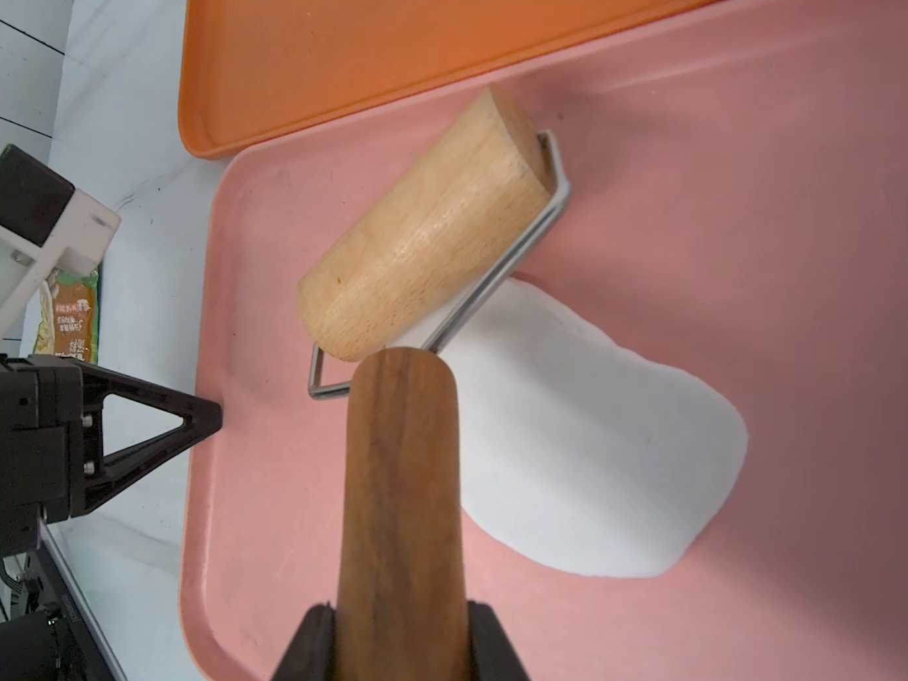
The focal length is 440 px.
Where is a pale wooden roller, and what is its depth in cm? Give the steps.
Pixel: (428, 222)
Opposite edges: (322, 349), (534, 130)
Size in pixels = sqrt((534 - 322)**2 + (349 - 130)**2) = 305 px
Real size ~ 9.8 cm
Depth = focal length * real size / size in pixels = 440 * 9.8 / 305 = 14.1 cm
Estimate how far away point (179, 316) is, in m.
0.292
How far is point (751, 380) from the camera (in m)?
0.118
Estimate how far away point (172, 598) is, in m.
0.289
